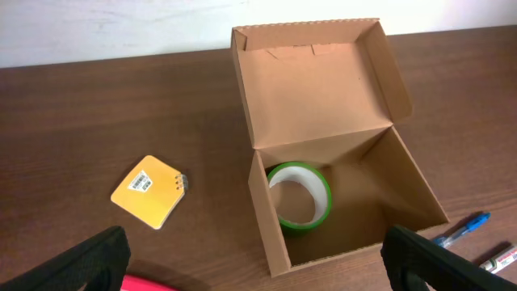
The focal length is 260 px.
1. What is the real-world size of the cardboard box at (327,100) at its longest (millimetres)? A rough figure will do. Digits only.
310
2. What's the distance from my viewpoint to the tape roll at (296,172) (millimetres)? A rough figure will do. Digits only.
372
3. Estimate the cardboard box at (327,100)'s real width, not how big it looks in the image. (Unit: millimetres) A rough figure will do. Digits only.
200
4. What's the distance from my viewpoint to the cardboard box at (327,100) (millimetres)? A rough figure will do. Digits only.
342
